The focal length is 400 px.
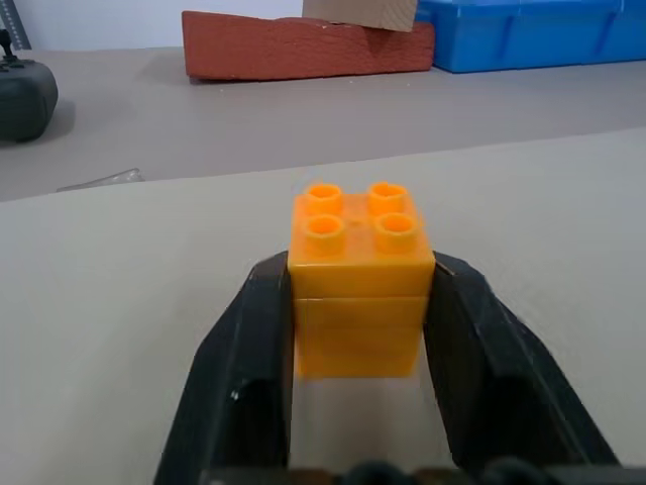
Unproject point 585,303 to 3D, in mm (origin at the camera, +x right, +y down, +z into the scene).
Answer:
(81, 19, 122)

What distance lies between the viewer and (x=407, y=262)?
0.262 feet

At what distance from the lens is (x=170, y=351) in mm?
104

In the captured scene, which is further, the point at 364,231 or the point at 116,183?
the point at 116,183

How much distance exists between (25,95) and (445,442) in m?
0.276

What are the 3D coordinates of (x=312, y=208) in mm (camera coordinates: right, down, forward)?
(-2, -8, 93)

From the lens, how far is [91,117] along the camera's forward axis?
0.908 feet

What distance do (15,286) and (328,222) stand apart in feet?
0.368

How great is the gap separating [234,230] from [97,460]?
3.44 inches

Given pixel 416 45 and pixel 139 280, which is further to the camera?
pixel 416 45

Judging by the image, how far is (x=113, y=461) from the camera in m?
0.083

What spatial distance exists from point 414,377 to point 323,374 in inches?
0.85

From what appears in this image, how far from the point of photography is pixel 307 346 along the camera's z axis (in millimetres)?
95

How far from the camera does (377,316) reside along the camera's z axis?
0.089 meters

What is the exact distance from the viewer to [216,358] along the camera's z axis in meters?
0.066

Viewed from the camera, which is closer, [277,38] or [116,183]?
[116,183]

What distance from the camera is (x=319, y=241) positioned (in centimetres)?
8.0

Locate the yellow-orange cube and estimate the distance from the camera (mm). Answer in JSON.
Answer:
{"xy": [359, 273], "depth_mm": 81}
